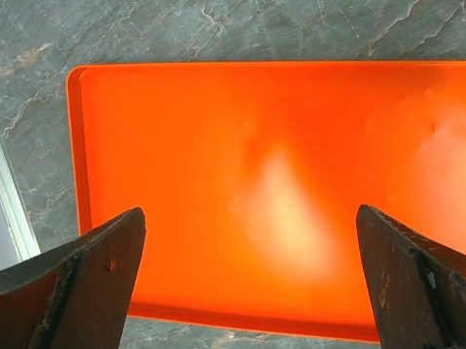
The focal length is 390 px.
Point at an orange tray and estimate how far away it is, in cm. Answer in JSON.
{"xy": [250, 162], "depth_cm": 28.8}
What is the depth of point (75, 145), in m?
0.305
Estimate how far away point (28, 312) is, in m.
0.072
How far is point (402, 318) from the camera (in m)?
0.104
